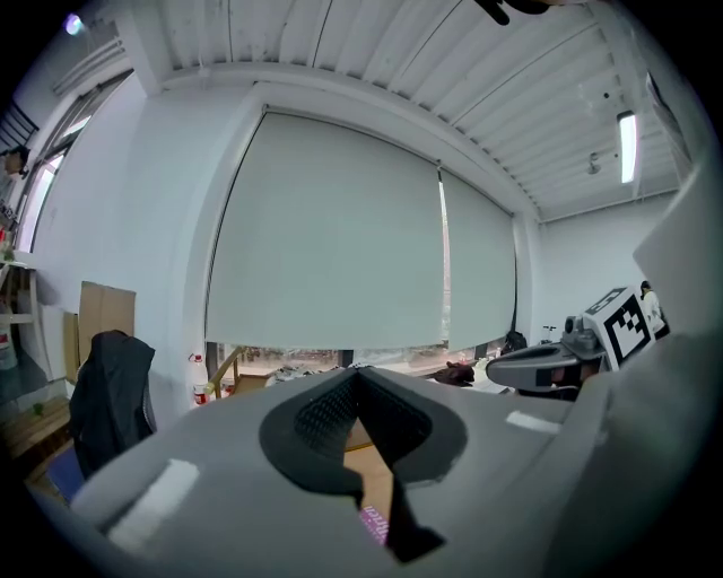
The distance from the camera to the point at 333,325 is 103.9 centimeters.
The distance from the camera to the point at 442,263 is 137.4 centimeters.
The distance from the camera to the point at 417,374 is 134.4 centimeters.
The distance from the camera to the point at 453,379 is 121.3 centimeters.
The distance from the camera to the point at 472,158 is 137.5 centimeters.
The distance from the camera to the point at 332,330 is 103.4 centimeters.
